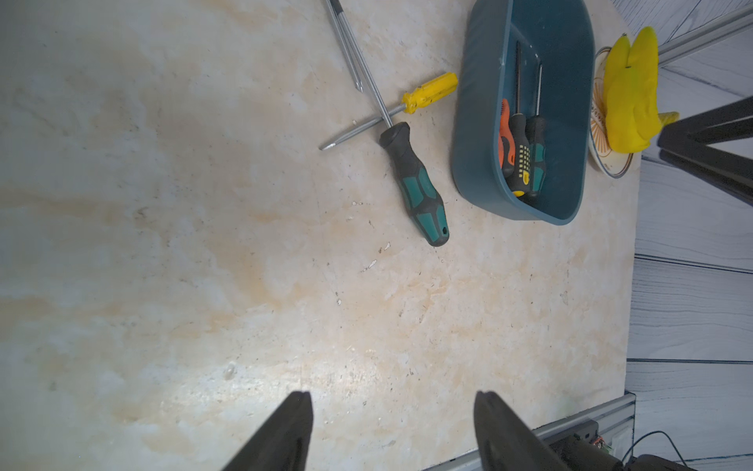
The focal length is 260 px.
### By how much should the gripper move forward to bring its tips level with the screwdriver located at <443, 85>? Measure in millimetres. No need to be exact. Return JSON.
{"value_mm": 233}

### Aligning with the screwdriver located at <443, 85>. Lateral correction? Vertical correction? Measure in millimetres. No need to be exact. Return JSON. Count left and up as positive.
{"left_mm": -57, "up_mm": 104}

